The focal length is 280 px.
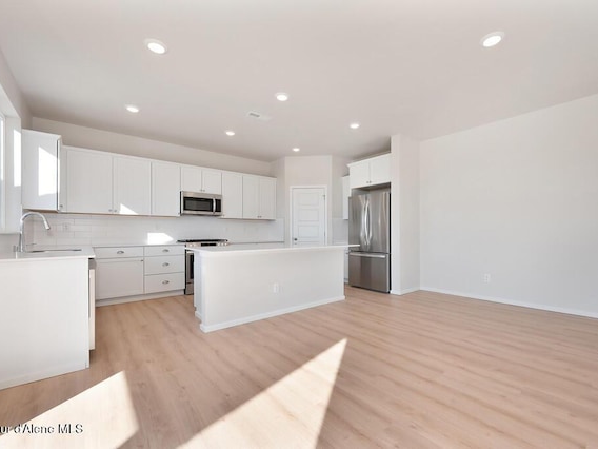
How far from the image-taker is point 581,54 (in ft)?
7.91

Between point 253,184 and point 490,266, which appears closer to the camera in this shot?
point 490,266

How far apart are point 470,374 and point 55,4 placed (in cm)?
391

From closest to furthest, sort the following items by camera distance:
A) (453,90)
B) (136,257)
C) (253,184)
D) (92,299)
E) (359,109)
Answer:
1. (92,299)
2. (453,90)
3. (359,109)
4. (136,257)
5. (253,184)

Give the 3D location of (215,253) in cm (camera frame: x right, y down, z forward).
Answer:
(-85, 30, 296)

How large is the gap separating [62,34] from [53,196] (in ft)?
6.87

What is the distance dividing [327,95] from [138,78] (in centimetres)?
199

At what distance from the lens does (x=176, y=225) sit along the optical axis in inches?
202

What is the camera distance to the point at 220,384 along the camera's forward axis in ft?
6.47

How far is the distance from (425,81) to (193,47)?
2.27 metres

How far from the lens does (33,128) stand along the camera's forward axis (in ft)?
13.3

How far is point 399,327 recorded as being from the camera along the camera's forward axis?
3068mm

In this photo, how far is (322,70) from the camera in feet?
9.00

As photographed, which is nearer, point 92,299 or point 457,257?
point 92,299

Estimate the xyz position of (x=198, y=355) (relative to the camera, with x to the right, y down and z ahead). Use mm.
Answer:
(-841, 1107, 2435)

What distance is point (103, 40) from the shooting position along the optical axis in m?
2.37

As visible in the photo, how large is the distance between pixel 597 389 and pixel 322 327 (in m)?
2.15

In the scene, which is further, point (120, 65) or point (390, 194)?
point (390, 194)

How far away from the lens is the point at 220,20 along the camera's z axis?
2121 mm

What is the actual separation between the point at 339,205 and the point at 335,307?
2594 mm

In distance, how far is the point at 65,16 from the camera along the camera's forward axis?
2124 mm

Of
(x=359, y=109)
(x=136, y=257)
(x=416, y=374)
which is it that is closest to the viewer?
(x=416, y=374)

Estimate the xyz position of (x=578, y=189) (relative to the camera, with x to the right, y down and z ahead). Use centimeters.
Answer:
(345, -43, 335)
